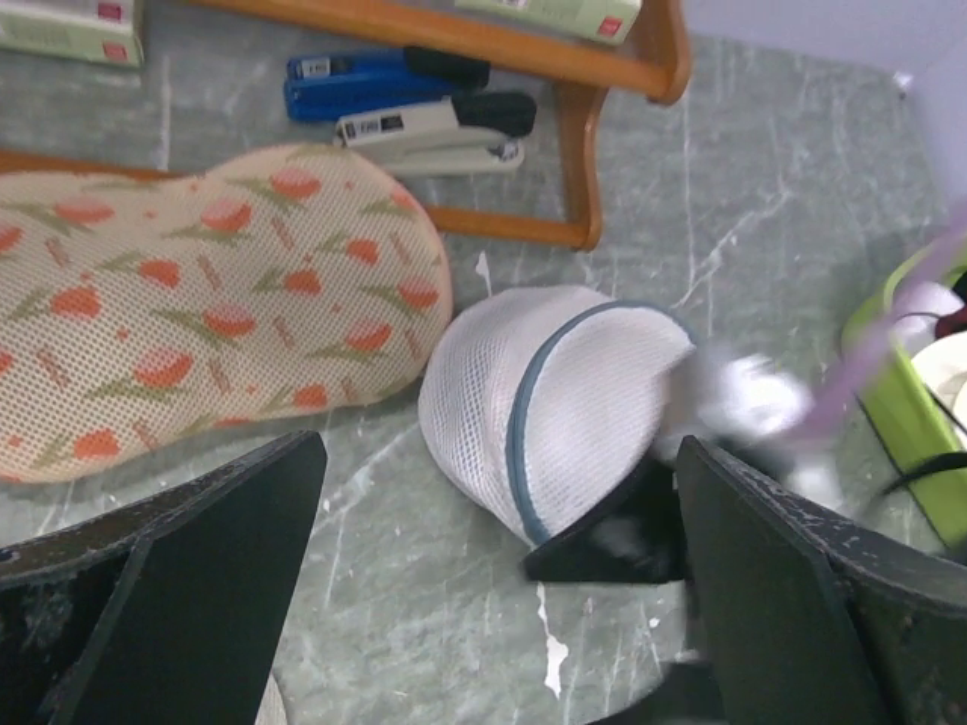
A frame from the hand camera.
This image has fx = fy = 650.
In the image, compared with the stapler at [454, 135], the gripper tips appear lower.
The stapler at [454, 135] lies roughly 379 mm from the fingertips.
